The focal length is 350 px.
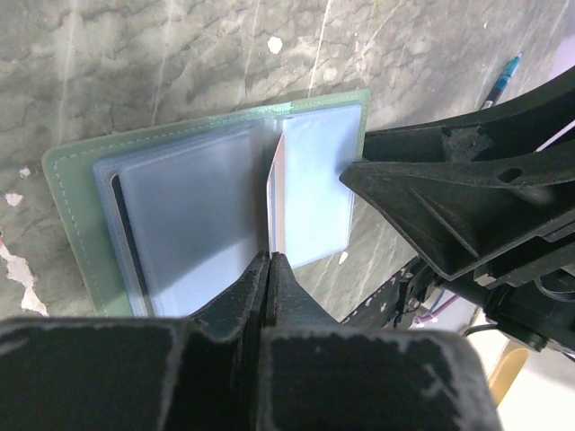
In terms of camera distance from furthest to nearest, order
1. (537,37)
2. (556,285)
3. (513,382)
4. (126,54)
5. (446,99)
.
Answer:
1. (513,382)
2. (537,37)
3. (556,285)
4. (446,99)
5. (126,54)

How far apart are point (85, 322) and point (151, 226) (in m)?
0.106

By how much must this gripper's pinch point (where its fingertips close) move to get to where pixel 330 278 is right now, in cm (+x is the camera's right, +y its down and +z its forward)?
(3.1, 2.6, 11.1)

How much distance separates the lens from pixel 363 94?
202mm

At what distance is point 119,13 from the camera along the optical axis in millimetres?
105

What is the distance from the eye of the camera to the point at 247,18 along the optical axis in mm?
135

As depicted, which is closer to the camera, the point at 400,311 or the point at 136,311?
the point at 136,311

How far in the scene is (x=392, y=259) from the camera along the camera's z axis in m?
0.328

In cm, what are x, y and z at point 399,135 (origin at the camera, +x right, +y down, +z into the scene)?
(6.6, -4.8, 20.5)

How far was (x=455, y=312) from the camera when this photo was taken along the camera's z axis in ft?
1.966

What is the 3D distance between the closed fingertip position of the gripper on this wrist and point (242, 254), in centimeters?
3.4

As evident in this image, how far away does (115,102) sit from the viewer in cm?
11.4

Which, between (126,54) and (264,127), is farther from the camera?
(264,127)

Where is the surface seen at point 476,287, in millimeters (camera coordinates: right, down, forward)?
(206, 76, 379)

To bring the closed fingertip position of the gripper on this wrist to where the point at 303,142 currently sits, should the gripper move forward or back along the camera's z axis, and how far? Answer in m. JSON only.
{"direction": "forward", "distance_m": 0.026}

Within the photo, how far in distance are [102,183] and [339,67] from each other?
127mm

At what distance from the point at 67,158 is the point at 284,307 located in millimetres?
84

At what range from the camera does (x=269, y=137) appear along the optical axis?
16.3cm

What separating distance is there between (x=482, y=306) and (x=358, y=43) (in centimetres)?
32.0

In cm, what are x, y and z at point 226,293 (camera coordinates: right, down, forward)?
(-1.6, 2.1, 9.7)

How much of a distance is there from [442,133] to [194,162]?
0.437 feet

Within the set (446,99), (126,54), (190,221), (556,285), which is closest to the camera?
(126,54)

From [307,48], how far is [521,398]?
41.85 inches

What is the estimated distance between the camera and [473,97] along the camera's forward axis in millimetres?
317

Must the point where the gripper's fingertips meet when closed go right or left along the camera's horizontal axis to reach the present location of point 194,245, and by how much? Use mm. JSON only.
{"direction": "left", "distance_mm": 41}

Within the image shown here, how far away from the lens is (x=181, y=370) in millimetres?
36

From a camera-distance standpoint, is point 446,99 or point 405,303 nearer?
point 446,99
